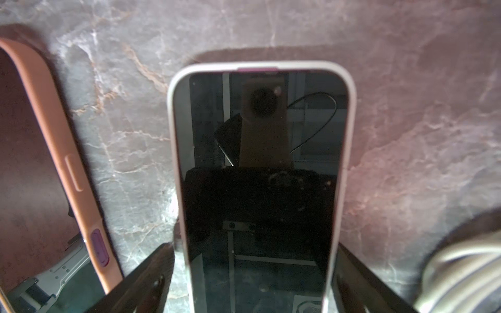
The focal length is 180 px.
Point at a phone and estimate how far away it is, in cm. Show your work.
Position in the image: (261, 120)
Endpoints: (176, 187), (345, 187)
Size in the image = 345 - 176 = 169 px
True size ≈ 7.9 cm
Depth = focal length · true size / size in the image = 180 · 7.9 / 169 = 8.4 cm
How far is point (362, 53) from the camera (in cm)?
7.3
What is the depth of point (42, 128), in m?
0.078
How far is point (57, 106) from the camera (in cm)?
8.2
